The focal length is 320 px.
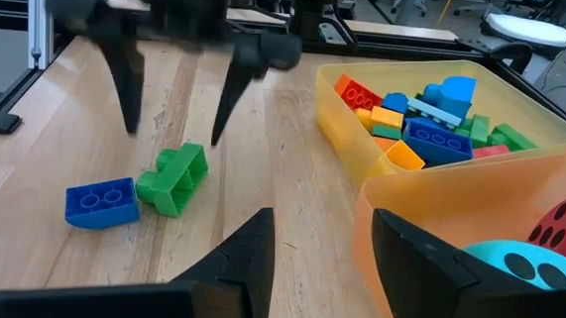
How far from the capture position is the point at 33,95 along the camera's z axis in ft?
1.24

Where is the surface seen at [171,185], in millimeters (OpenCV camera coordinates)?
(-89, 22, 260)

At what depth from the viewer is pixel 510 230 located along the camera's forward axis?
11.88 inches

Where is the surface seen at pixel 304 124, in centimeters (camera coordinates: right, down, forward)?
(2.8, -4.3, 39.9)

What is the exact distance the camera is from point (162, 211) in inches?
10.69

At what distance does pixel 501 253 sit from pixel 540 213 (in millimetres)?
202

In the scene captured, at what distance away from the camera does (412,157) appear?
278mm

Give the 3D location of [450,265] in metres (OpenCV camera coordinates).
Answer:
(0.035, 0.022, 0.065)

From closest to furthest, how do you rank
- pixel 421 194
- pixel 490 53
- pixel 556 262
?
pixel 556 262, pixel 421 194, pixel 490 53

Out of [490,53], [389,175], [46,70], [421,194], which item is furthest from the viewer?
[490,53]

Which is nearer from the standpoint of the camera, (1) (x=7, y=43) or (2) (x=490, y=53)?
(1) (x=7, y=43)

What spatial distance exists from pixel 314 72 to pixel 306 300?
0.36 meters

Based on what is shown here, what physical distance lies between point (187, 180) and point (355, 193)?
0.16 meters

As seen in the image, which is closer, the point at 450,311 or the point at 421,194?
the point at 450,311

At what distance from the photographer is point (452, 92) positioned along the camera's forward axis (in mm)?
386

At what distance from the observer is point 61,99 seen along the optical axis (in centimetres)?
37.8

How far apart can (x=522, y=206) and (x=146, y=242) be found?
37.0 cm

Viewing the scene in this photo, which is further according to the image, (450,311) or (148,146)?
(148,146)

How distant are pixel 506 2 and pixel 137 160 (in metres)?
4.97

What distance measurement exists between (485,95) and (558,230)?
263 mm

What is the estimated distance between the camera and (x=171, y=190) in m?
0.28

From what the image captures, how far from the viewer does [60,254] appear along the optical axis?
0.24m

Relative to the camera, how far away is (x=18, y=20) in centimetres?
48.3
